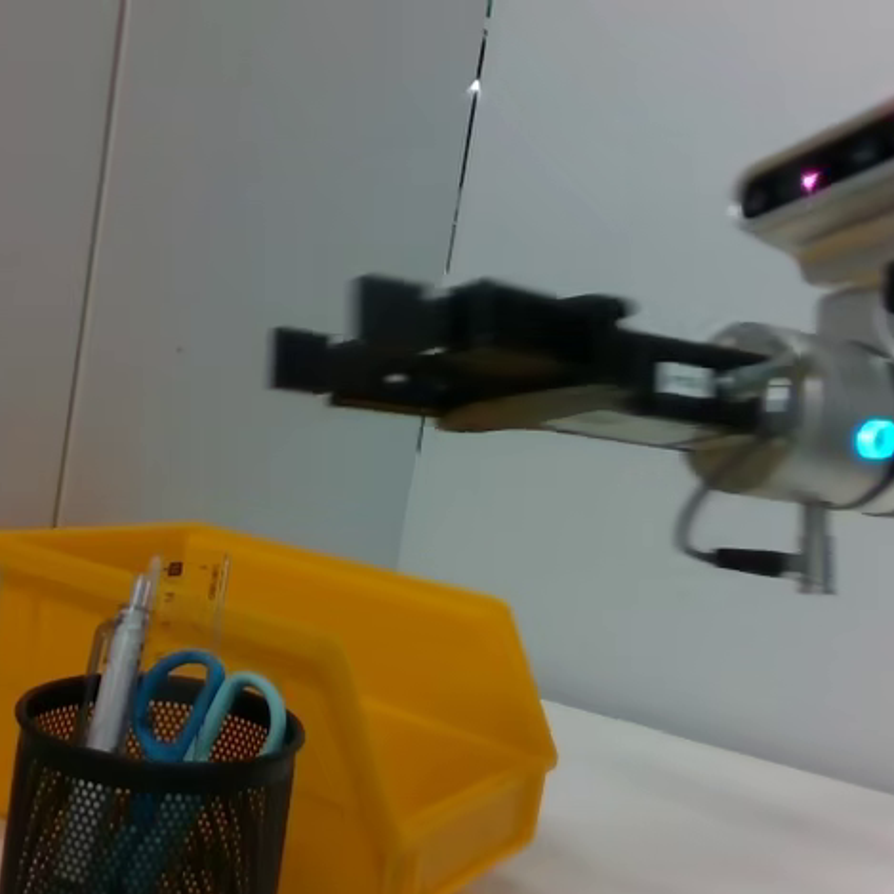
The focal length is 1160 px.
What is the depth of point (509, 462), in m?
0.875
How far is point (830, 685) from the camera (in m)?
0.775
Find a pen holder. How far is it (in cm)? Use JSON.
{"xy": [113, 833], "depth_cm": 30.4}
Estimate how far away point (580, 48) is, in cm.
84.6
